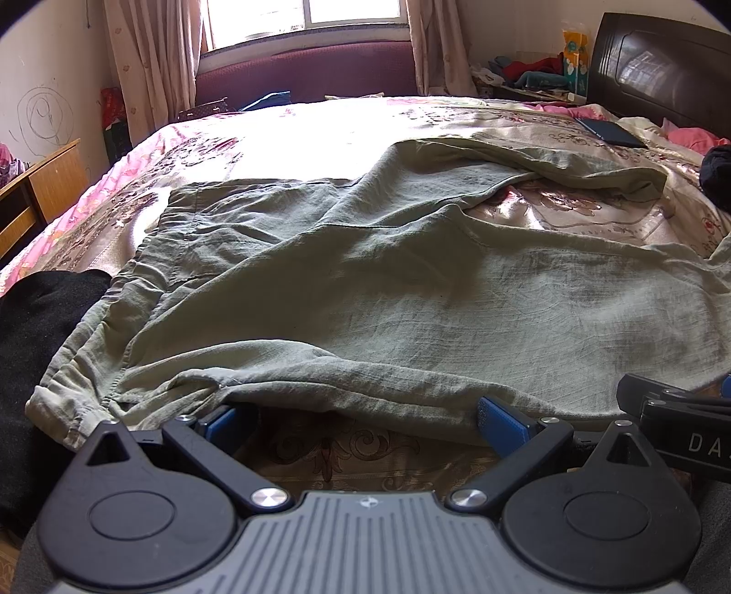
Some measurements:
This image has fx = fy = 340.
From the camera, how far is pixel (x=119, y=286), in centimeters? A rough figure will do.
23cm
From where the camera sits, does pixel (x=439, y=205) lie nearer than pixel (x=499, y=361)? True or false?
false
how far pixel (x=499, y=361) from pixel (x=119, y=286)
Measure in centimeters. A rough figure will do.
30cm
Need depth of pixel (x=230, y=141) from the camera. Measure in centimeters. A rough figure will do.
64cm
